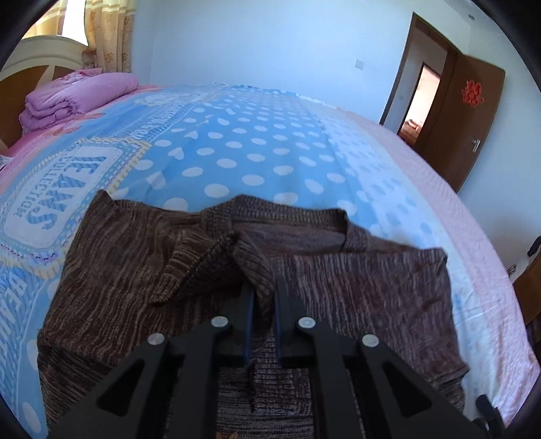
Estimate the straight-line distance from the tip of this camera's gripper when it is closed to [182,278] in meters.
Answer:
0.06

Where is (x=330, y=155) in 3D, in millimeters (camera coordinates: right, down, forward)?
(136, -154, 390)

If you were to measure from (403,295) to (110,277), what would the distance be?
27.9cm

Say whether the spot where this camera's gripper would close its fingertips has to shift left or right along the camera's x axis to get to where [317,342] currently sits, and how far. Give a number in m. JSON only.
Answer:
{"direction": "right", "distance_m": 0.019}

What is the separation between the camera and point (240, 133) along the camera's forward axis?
0.40 metres

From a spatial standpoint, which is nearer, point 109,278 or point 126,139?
point 109,278

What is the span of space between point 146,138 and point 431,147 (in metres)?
2.85

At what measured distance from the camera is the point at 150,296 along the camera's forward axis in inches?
5.59

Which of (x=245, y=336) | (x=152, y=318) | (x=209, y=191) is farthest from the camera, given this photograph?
(x=209, y=191)

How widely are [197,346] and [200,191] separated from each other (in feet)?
0.72

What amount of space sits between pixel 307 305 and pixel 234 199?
0.13m

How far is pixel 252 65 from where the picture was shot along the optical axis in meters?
1.48

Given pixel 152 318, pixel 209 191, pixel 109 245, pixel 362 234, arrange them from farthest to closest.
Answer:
pixel 209 191 > pixel 362 234 > pixel 109 245 > pixel 152 318

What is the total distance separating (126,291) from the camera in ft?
0.46

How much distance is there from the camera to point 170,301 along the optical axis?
0.464ft

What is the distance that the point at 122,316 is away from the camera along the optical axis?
124 millimetres

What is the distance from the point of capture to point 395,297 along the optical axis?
0.17m

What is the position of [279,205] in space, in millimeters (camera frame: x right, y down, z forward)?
(18, -29, 241)

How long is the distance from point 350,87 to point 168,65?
6.003ft

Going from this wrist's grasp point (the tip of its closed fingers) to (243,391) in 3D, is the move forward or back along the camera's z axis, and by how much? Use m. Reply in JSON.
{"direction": "back", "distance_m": 0.024}

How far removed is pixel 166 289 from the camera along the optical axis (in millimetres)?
147

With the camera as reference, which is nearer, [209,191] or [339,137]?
[209,191]

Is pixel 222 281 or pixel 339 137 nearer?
pixel 222 281

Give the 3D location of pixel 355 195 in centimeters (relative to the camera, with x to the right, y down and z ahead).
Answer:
(14.1, -5.3, 29.6)

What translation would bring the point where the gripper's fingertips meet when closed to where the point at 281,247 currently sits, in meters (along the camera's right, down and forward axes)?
(0.017, -0.018, 0.064)

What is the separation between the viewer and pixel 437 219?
1.081 ft

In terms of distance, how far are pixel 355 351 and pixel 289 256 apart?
0.12 metres
